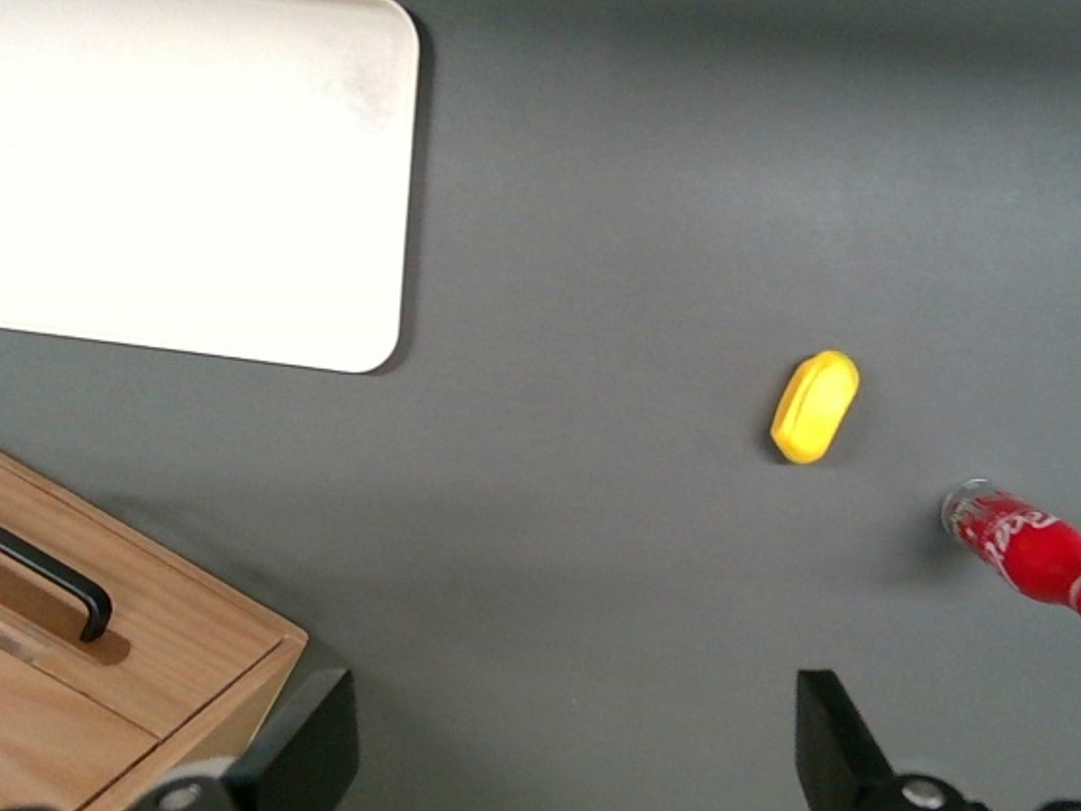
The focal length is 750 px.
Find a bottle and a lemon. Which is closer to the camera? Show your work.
Bottle: at (1039, 557), depth ≈ 43.7 cm
Lemon: at (816, 406), depth ≈ 51.0 cm
Comparison: 43.7 < 51.0
Closer: bottle
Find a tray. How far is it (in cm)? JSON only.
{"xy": [189, 165], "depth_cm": 54.2}
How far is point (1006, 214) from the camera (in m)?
0.527
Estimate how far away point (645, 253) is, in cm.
54.2
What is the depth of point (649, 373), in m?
0.556
